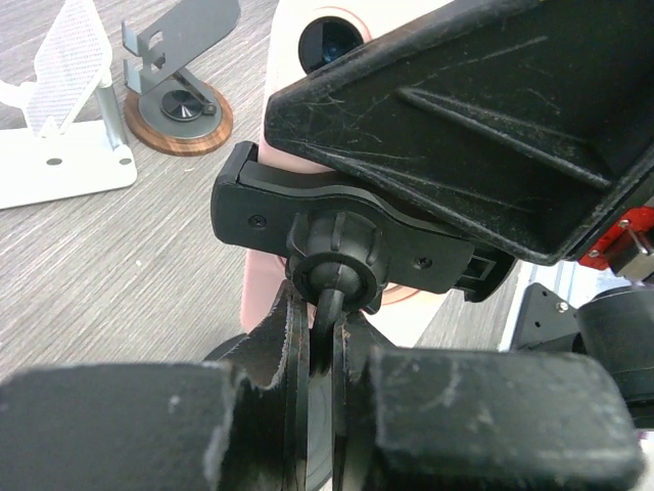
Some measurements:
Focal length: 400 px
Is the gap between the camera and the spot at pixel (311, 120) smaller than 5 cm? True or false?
false
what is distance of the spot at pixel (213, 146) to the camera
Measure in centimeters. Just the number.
35.6
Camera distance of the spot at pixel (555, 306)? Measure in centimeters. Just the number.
39.0
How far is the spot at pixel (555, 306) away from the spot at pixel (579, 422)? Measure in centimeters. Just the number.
41.5
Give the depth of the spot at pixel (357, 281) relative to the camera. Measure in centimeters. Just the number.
10.9
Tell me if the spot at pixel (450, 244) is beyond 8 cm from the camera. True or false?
true
